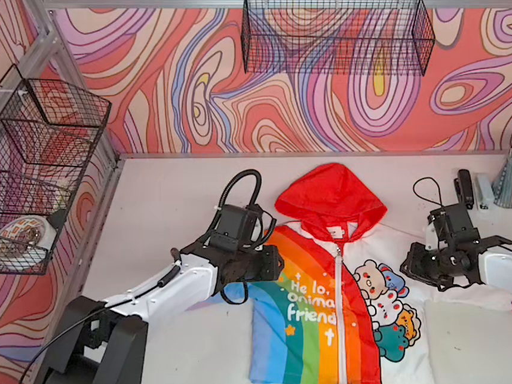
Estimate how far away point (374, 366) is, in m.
0.855
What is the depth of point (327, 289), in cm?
96.5
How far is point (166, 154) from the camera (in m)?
1.260
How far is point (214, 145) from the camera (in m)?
1.238
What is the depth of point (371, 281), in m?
0.969
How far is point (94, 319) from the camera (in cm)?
49.0
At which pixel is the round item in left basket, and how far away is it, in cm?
(22, 235), 74.8 cm
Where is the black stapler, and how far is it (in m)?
(465, 190), 1.101 m
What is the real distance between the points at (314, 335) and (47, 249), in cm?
51.0
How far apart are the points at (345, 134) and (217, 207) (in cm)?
59.8
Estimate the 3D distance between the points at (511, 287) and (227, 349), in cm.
56.5
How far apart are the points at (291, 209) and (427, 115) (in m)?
0.450
